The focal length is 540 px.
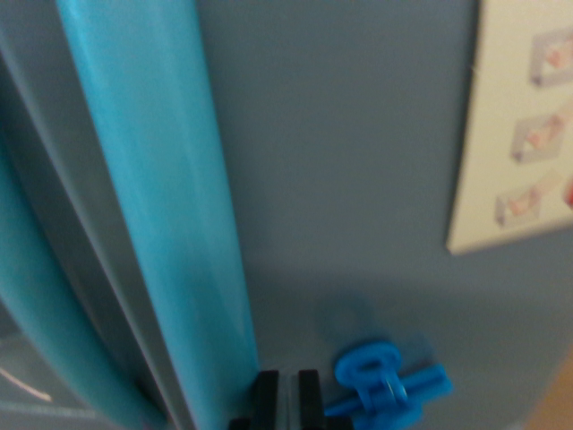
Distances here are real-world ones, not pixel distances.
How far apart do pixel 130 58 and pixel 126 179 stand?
23 millimetres

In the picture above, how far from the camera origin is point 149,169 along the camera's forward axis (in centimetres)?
10.5

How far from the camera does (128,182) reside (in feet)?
0.35

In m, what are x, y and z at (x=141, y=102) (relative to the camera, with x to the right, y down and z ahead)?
(-0.027, -0.021, 0.098)

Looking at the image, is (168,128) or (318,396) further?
(318,396)

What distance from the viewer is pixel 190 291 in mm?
119

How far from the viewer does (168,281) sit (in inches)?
4.63

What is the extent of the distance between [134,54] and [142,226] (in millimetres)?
34

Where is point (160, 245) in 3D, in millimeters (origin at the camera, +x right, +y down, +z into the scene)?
(-27, 5, 113)

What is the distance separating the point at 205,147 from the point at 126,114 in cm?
1.7

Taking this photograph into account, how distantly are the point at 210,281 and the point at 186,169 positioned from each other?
1.07 inches

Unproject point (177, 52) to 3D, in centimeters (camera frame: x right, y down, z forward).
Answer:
(-2.0, -3.0, 9.8)

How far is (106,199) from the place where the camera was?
133 millimetres

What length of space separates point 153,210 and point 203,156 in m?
0.01

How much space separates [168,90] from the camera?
10.0cm

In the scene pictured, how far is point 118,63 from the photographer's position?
0.09m

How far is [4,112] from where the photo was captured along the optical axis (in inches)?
4.62

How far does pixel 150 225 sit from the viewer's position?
111mm
